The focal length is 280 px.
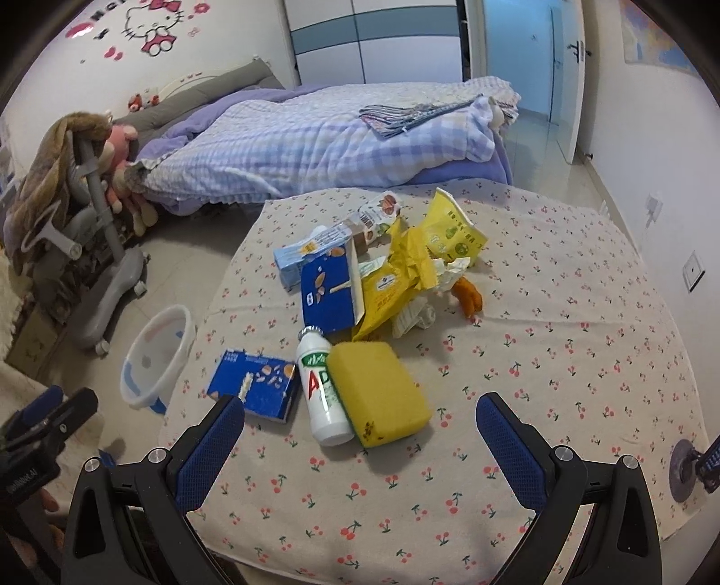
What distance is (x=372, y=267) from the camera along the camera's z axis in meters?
0.323

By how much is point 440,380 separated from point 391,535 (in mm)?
149

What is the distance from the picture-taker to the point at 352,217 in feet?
1.371

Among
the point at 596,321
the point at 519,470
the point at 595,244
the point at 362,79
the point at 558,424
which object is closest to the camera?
the point at 519,470

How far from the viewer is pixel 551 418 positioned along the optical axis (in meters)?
0.209

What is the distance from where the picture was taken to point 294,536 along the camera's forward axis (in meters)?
0.174

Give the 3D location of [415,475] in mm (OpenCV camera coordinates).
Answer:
(44, 132, 201)

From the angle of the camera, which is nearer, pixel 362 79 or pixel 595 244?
pixel 595 244

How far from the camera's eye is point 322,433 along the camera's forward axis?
205mm

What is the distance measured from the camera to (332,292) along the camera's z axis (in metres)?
0.290

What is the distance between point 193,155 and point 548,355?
1201mm

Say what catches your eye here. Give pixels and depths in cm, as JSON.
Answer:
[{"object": "white bottle", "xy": [325, 392], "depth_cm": 22.3}, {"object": "yellow sponge", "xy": [378, 392], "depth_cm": 20.6}, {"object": "flat blue box", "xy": [257, 386], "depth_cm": 24.5}, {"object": "pale blue carton", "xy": [306, 254], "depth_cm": 33.2}, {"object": "cherry-print worktop", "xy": [563, 360], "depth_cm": 24.5}, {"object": "orange scrap", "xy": [468, 296], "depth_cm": 28.7}]

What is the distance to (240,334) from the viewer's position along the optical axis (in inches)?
12.61

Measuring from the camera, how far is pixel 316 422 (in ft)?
0.688

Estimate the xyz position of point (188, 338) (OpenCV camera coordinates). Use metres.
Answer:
(-0.237, 0.029, 0.325)

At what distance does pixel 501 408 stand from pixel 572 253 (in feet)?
1.304

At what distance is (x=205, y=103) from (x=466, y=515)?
7.413ft

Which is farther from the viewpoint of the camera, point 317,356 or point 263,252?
point 263,252
